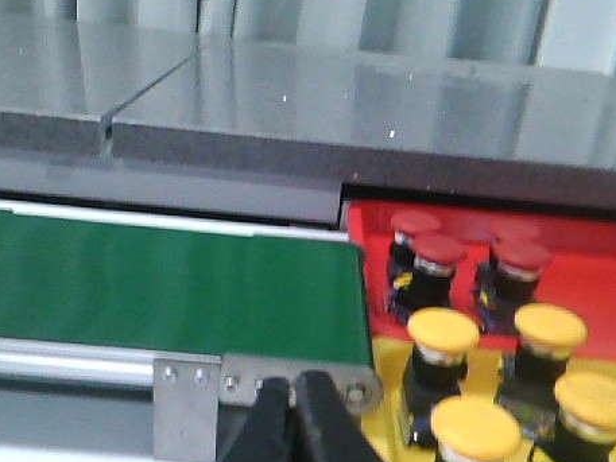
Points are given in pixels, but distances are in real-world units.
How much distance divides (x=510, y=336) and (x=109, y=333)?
0.277 meters

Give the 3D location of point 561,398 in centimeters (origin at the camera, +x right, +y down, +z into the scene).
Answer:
(12.0, 7.9, 31.8)

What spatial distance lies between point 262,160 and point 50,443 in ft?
1.110

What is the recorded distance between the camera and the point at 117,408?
0.384 metres

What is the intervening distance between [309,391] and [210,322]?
256 mm

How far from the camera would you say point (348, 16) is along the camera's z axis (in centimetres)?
125.1

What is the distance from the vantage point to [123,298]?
1.201 feet

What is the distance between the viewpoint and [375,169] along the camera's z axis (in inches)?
24.33

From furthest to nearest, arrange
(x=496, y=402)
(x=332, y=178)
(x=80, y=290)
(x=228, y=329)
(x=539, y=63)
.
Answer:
(x=539, y=63) > (x=332, y=178) > (x=496, y=402) > (x=80, y=290) > (x=228, y=329)

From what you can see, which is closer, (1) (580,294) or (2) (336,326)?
(2) (336,326)

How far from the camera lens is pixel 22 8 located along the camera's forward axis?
1.261 m

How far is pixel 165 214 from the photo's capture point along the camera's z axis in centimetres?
67.1

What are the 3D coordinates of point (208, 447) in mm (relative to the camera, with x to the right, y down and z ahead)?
(-52, 114, 345)

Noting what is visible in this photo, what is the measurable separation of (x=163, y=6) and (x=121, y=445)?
3.360 ft

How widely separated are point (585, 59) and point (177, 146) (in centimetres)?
87.6

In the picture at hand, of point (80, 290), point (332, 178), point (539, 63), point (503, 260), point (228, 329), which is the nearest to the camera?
point (228, 329)

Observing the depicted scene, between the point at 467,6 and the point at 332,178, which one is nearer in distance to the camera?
the point at 332,178

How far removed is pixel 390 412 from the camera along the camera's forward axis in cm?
40.1

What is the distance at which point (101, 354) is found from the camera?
0.323 m

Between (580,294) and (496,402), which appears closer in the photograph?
(496,402)

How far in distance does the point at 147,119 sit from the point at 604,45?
0.902 m

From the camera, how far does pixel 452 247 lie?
0.455 meters

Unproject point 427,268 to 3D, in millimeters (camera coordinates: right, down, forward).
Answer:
(81, 26, 449)
